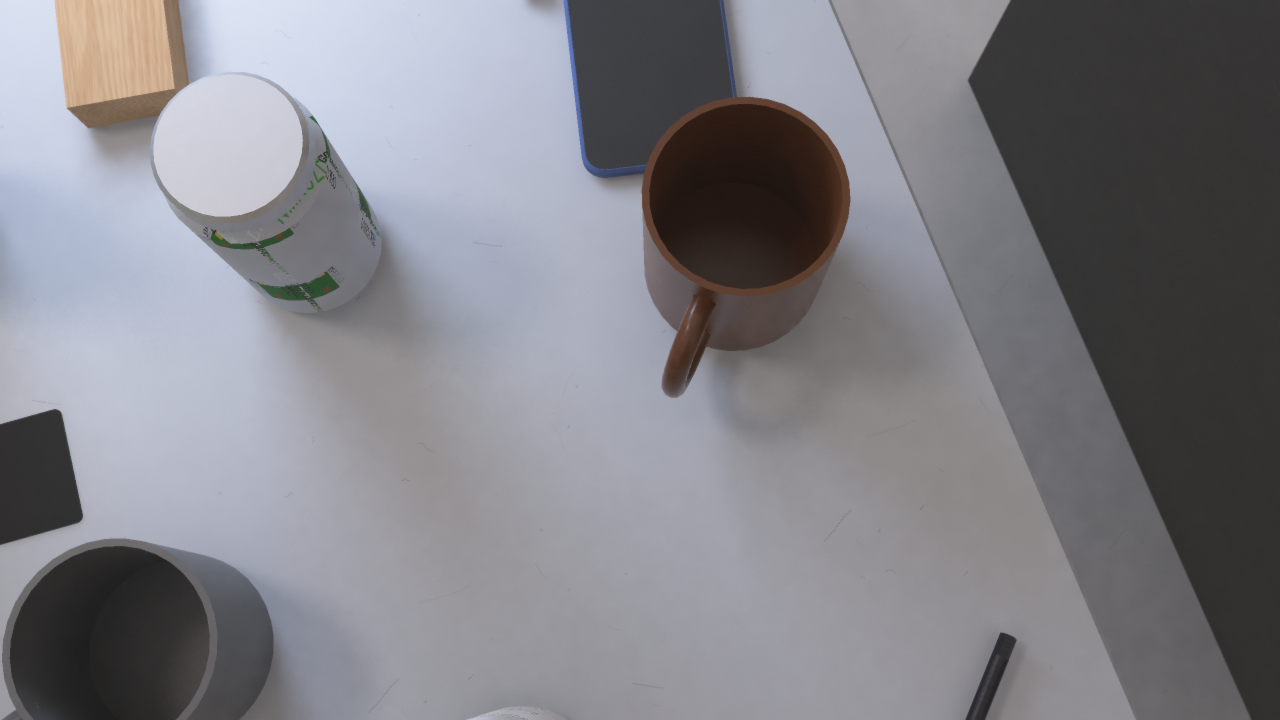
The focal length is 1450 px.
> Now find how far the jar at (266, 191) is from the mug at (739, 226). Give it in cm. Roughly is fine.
About 23 centimetres
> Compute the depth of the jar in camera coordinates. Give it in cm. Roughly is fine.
About 54 centimetres
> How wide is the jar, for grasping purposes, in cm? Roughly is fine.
About 6 centimetres
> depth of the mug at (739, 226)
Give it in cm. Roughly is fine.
About 67 centimetres
